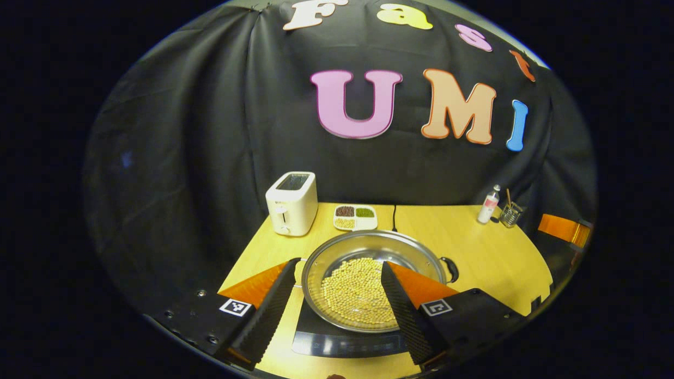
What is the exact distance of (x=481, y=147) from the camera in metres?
0.495

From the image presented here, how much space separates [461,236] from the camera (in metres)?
0.456

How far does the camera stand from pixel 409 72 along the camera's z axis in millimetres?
424

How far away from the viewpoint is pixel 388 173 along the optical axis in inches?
24.70

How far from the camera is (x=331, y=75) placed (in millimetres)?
477

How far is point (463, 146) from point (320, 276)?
2.220 feet

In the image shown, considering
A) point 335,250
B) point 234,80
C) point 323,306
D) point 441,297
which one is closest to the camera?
point 441,297

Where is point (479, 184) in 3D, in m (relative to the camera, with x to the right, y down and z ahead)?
(0.613, -0.030, 0.565)

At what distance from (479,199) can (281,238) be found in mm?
831

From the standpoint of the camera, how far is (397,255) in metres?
0.347

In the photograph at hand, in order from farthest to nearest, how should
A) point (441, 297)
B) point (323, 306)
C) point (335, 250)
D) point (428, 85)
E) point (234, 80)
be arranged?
point (234, 80)
point (428, 85)
point (335, 250)
point (323, 306)
point (441, 297)

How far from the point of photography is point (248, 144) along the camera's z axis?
2.166ft

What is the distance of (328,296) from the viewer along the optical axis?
0.895ft

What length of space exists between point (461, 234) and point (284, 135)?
76.4 cm

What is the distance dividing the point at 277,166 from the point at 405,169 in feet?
1.650

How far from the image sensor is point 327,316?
202 millimetres

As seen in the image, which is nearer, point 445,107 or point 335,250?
point 335,250

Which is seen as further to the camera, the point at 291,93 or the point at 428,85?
the point at 291,93

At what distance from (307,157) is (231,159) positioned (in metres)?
0.346

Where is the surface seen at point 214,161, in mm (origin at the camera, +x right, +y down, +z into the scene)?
(-525, -140, 610)

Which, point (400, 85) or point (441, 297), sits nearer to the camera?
point (441, 297)

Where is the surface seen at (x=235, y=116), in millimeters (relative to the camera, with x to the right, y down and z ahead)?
(-438, -359, 601)

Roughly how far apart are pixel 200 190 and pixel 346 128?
2.127ft
